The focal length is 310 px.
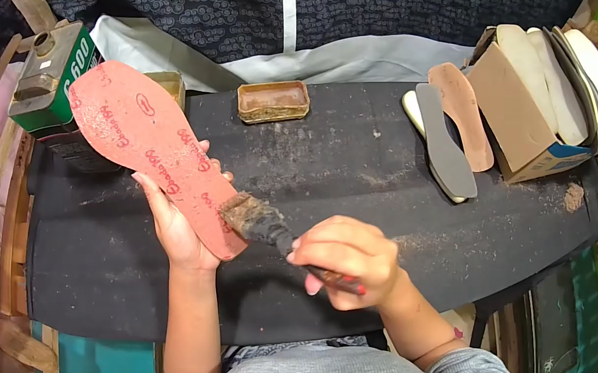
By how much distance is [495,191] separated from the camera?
0.530 meters

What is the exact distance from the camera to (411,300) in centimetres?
28.6

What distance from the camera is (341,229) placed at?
0.724 feet

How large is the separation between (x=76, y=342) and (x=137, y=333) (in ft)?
1.374

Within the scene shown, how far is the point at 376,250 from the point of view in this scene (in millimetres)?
220

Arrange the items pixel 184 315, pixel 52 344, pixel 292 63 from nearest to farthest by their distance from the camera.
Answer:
1. pixel 184 315
2. pixel 52 344
3. pixel 292 63

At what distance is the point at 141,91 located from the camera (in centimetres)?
25.6

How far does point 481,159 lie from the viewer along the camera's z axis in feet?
1.817

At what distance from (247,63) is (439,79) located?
0.447 metres

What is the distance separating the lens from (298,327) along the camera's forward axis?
16.92 inches

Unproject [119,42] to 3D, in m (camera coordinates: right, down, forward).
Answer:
(-0.429, -0.348, 0.579)

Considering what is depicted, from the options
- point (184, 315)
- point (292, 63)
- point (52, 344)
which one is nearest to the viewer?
point (184, 315)

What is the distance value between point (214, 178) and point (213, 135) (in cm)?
27.3

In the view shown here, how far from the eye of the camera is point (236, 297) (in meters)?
0.445

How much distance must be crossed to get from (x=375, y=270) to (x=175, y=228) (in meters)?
0.178

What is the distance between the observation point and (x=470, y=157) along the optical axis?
56.7 centimetres

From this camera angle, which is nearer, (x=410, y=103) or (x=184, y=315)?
(x=184, y=315)

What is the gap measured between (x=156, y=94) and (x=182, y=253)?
0.512ft

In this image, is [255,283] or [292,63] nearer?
[255,283]

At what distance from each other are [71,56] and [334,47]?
0.610 meters

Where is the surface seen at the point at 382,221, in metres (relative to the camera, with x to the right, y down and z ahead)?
(0.141, 0.060, 0.501)

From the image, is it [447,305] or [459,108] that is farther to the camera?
[459,108]

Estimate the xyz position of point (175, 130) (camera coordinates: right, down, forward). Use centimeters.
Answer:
(-11.8, -5.3, 27.2)
